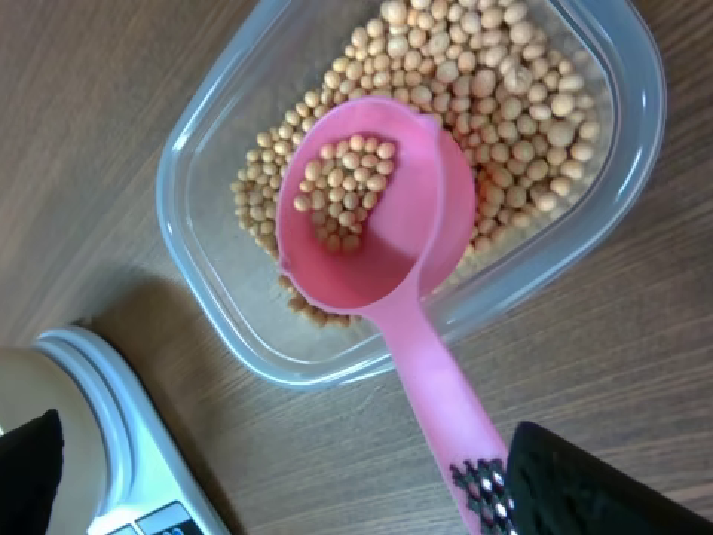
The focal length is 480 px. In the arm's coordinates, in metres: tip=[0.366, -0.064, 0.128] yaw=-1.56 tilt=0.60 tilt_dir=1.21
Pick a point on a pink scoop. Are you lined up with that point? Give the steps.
Pink scoop: at (372, 283)
Where the gripper would land if lowered vertically: (394, 346)
Offset right in the image ≈ -0.022 m
Offset up in the image ≈ 0.008 m
Image right, in the arm's axes = (cos(yaw), sin(yaw)) = (cos(-1.56), sin(-1.56)) = (0.011, -1.000)
Image up, in the arm's axes = (-sin(yaw), cos(yaw)) = (1.000, 0.011)
Move = offset right · image right + offset up · image up = -0.022 · (0.011, -1.000) + 0.008 · (1.000, 0.011) = (0.008, 0.022) m
Target = tip + move = (0.366, -0.064) + (0.008, 0.022) = (0.374, -0.042) m
Length of the move = √(0.008² + 0.022²) = 0.023 m
Lined up (within 0.02 m)? 0.023 ≥ 0.02, so no
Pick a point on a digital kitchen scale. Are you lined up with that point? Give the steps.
Digital kitchen scale: at (153, 504)
Where the gripper would land if lowered vertically: (394, 346)
Offset right in the image ≈ -0.190 m
Offset up in the image ≈ -0.184 m
Image right, in the arm's axes = (cos(yaw), sin(yaw)) = (cos(-1.56), sin(-1.56)) = (0.011, -1.000)
Image up, in the arm's axes = (-sin(yaw), cos(yaw)) = (1.000, 0.011)
Move = offset right · image right + offset up · image up = -0.190 · (0.011, -1.000) + (-0.184) · (1.000, 0.011) = (-0.186, 0.188) m
Target = tip + move = (0.366, -0.064) + (-0.186, 0.188) = (0.180, 0.124) m
Length of the move = √((-0.186)² + 0.188²) = 0.264 m
Lined up (within 0.02 m)? 0.264 ≥ 0.02, so no
